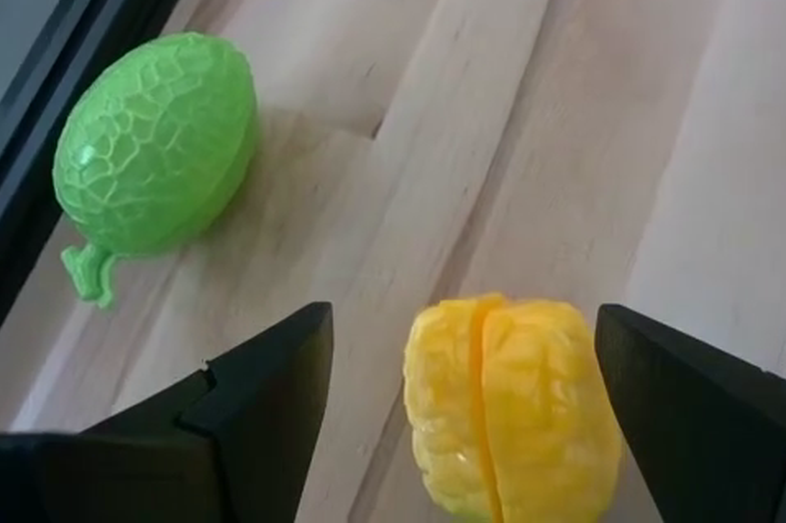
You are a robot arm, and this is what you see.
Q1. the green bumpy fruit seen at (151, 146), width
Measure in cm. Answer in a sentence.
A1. In reality, the green bumpy fruit seen at (151, 146) is 6.3 cm wide.

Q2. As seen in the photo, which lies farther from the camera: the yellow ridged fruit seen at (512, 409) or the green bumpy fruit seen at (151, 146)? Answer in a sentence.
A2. Seen from the camera, of the yellow ridged fruit seen at (512, 409) and the green bumpy fruit seen at (151, 146) the further one is the green bumpy fruit.

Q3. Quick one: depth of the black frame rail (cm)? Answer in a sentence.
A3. In this image, the depth of the black frame rail is roughly 17.4 cm.

